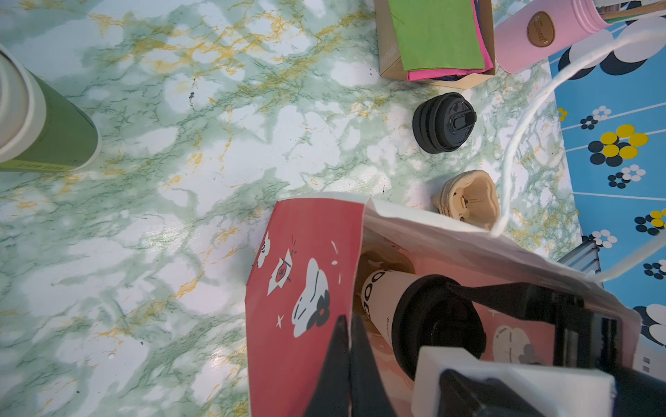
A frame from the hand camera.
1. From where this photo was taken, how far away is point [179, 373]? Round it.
27 cm
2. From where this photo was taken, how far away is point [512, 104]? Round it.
52 cm
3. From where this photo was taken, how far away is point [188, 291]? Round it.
27 cm
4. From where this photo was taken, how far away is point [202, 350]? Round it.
28 cm
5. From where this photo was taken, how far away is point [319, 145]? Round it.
34 cm
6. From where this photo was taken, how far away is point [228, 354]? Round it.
29 cm
